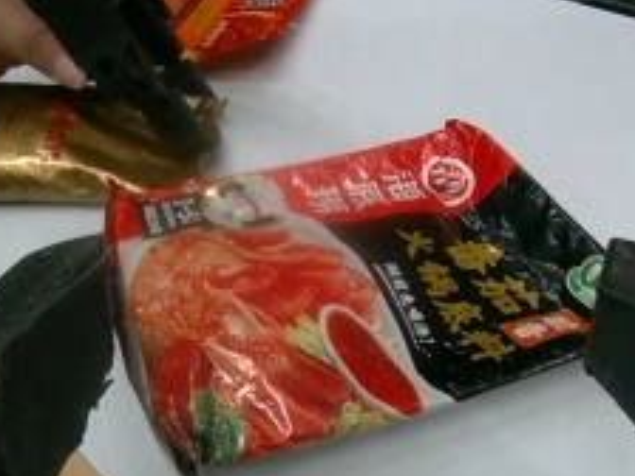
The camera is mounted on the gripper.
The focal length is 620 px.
d(the spot at [157, 259], the spot at [457, 417]) (inches) = 5.2
d(the spot at [80, 403], the spot at [58, 140]) (inches) = 10.7
d(the spot at [523, 330], the spot at [171, 298]) (inches) = 5.3
further back: the spot at [171, 298] or the spot at [599, 366] = spot at [171, 298]
distance from camera to the spot at [523, 330] (inches) = 9.5
the spot at [58, 140] depth from viewpoint (inches) = 12.7
